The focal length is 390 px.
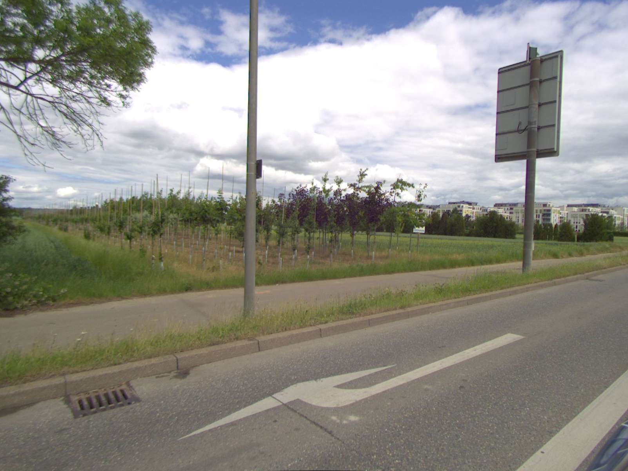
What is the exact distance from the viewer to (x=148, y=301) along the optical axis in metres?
9.80

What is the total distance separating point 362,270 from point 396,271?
7.54 feet

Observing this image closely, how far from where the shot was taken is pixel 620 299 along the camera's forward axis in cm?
863

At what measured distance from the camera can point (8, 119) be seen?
28.9 feet

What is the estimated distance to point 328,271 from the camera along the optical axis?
1587cm

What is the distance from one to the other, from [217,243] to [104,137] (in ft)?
105

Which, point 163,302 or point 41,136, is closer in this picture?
point 163,302

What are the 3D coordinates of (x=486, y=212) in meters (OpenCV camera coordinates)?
(32.75, -4.12, 73.21)

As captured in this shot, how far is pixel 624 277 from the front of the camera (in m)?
13.0

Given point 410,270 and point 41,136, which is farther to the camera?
point 410,270

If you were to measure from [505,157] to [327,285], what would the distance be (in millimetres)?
8324

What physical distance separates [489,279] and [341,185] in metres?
21.2

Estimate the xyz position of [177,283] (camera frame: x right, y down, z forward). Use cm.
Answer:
(-408, 138, 1175)

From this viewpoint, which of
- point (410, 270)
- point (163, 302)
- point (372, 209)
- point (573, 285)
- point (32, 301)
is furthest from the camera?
point (372, 209)

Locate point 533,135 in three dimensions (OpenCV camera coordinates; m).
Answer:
(7.65, -3.36, 13.40)

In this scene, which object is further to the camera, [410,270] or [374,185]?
[374,185]

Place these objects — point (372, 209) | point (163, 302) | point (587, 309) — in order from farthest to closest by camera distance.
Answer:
point (372, 209) > point (163, 302) > point (587, 309)

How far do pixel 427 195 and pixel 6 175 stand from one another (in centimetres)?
2160

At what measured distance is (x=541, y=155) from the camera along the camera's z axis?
13642 millimetres

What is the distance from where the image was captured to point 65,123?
9.87 m

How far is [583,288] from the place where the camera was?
33.9ft

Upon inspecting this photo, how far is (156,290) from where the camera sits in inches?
439

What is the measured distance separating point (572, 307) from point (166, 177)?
20.3m
